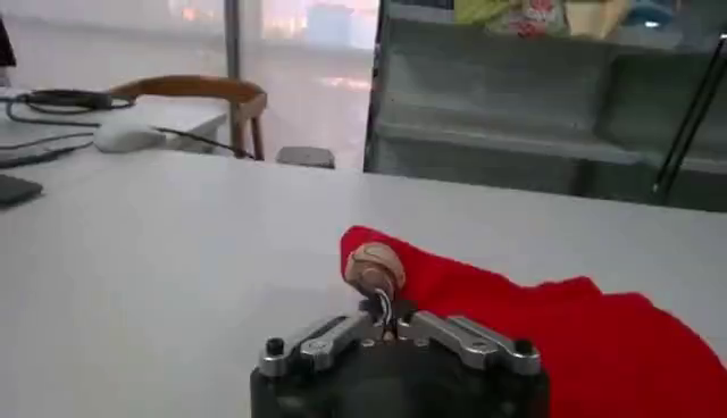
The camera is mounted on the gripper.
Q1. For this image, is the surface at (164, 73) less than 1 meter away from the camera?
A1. no

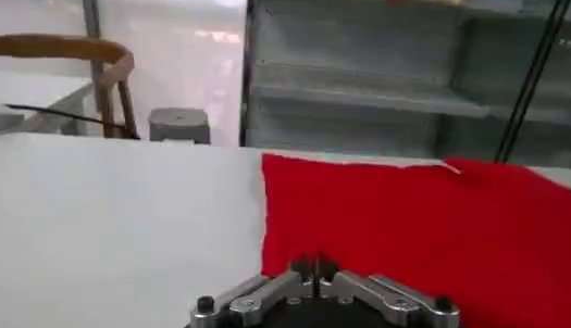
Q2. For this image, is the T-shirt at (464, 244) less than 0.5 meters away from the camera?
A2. yes

